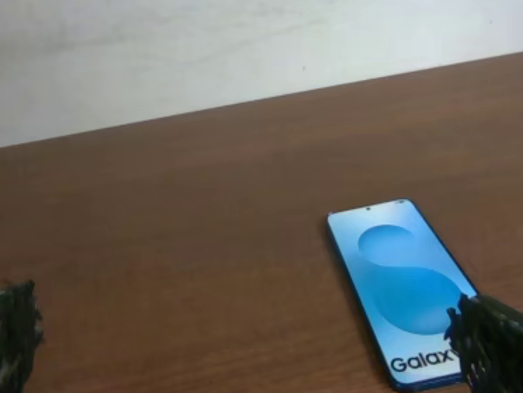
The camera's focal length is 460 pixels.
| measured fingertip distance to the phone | 24.5 centimeters. |
